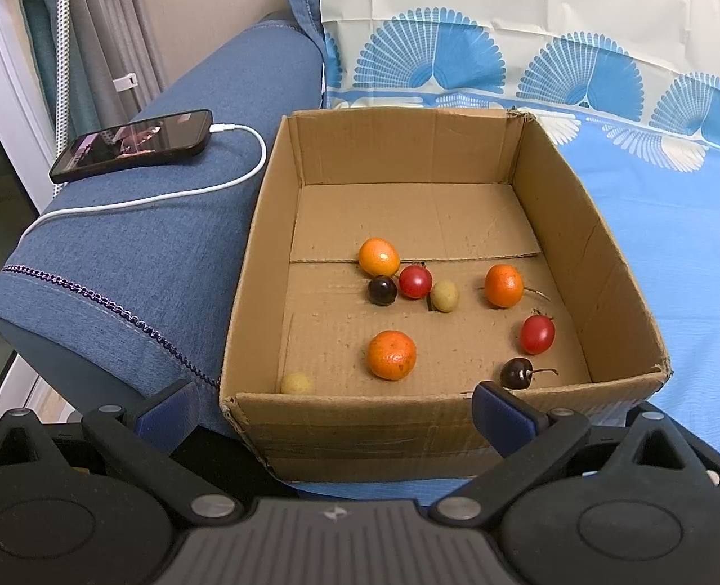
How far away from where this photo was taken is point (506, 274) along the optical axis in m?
0.356

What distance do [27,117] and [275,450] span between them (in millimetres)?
1017

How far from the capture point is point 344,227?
0.450m

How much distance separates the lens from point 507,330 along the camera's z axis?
1.175ft

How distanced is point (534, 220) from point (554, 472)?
413mm

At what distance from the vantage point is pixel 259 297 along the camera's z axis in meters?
0.305

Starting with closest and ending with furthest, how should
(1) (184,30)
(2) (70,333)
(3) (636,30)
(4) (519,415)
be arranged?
(4) (519,415) → (2) (70,333) → (3) (636,30) → (1) (184,30)

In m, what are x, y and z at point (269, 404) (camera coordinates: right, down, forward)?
(-0.048, 0.060, 0.216)

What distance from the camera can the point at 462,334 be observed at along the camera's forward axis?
358 mm

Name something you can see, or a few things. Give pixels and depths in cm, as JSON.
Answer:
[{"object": "pale yellow-green fruit", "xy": [444, 296], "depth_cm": 36.6}, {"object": "stemmed dark cherry", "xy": [517, 373], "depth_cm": 30.6}, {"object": "largest orange", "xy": [392, 355], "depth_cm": 31.1}, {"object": "cardboard box", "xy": [440, 431], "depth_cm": 23.3}, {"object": "red cherry tomato", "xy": [416, 282], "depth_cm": 37.7}]

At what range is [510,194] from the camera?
0.479 meters

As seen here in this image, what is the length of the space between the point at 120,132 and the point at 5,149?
2.398 feet

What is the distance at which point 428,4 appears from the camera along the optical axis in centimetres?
58.1

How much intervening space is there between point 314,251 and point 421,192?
156 mm

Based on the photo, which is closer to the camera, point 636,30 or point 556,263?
point 556,263

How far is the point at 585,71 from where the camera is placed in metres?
0.606

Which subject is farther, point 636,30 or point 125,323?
point 636,30

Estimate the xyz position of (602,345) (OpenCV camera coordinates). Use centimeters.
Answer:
(19.9, 4.4, 29.9)
